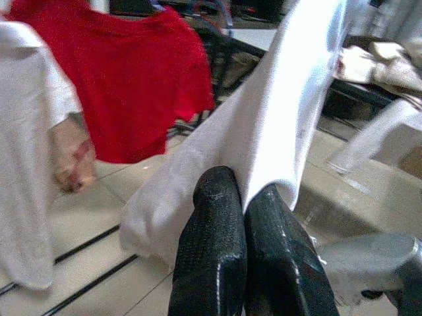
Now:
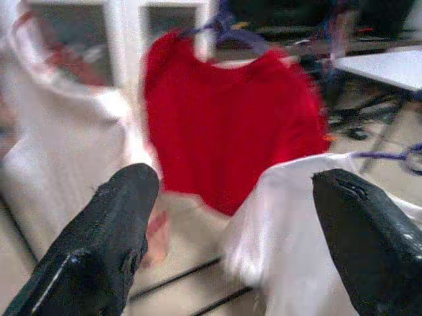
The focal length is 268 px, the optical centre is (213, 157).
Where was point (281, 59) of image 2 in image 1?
[178, 15]
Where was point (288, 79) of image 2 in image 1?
[185, 33]
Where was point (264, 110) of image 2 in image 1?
[166, 60]
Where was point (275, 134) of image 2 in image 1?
[176, 82]
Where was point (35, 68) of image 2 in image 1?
out of view
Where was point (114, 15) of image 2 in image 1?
out of view
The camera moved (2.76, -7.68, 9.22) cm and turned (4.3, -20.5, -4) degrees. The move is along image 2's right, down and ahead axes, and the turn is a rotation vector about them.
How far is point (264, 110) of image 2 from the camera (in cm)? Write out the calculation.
Same point in image 1: (166, 60)
Lens distortion: small
Without the rotation = (166, 60) rotated by (-4.3, 20.5, 4) degrees = (269, 82)
Parallax in y = 82 - 110 = -28 px
Pixels from centre = 82 - 157 = -75 px
Depth = (focal length · move down - pixels from centre · move ahead) / parallax = (268 · (-7.68) - (-75) · 9.22) / (-28) = (-2058.24 - (-691.5)) / (-28) = -1366.74 / (-28) = 48.8 cm
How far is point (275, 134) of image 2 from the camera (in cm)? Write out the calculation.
Same point in image 1: (176, 82)
Lens distortion: small
Without the rotation = (176, 82) rotated by (-4.3, 20.5, 4) degrees = (278, 103)
Parallax in y = 103 - 134 = -31 px
Pixels from centre = 103 - 157 = -54 px
Depth = (focal length · move down - pixels from centre · move ahead) / parallax = (268 · (-7.68) - (-54) · 9.22) / (-31) = (-2058.24 - (-497.88)) / (-31) = -1560.36 / (-31) = 50.3 cm
